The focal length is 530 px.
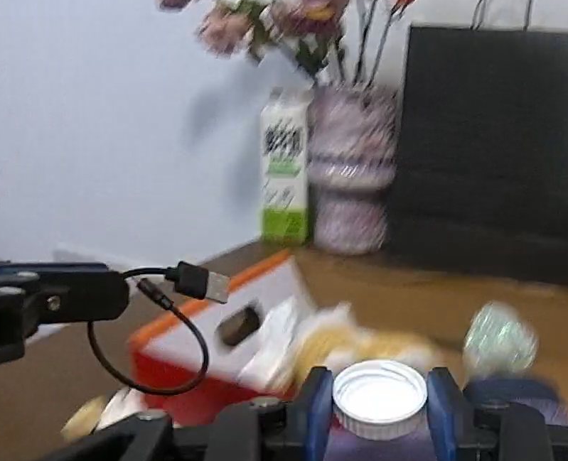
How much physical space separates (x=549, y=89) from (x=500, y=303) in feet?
0.992

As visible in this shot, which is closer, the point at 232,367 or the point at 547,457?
the point at 547,457

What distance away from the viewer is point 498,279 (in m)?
0.642

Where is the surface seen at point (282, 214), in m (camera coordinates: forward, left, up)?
(0.828, 0.003, 0.025)

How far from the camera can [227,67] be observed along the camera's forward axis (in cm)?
95.0

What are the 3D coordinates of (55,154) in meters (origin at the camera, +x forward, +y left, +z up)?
(1.295, 0.607, 0.201)

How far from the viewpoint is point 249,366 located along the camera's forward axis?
38.1 centimetres

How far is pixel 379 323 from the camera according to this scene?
49.5 centimetres

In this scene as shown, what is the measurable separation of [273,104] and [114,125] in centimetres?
50.6

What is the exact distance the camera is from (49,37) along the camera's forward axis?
1230 millimetres

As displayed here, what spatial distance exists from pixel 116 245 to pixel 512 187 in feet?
3.038

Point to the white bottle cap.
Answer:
(379, 400)

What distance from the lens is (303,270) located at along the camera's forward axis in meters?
0.523

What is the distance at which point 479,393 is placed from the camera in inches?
13.35

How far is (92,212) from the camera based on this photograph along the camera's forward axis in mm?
1252

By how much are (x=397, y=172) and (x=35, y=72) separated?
3.578 ft

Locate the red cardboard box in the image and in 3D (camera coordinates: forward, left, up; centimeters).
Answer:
[209,322], at (40.4, 5.9, -7.0)

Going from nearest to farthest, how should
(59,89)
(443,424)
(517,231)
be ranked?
(443,424), (517,231), (59,89)

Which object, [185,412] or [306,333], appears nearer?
[185,412]

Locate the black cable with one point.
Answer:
(192, 280)
